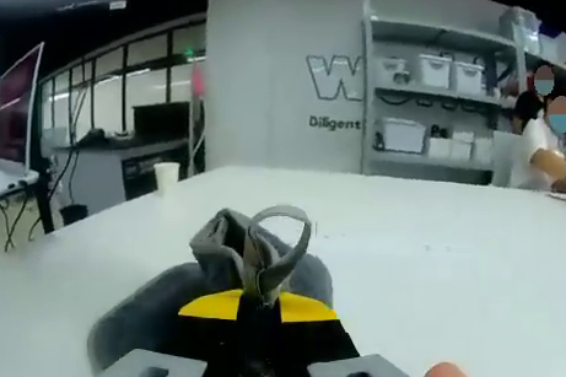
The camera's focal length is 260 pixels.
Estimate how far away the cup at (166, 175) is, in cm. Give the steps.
Actual span: about 8.5 cm
Opposite edges: (166, 162), (166, 193)
Apparent span = 193 - 162 = 31 px
Distance = focal length * actual span / apparent span = 260 * 8.5 / 31 = 71.3 cm
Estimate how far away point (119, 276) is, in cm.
31.9
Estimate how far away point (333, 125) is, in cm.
253.4
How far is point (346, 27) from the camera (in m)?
2.266
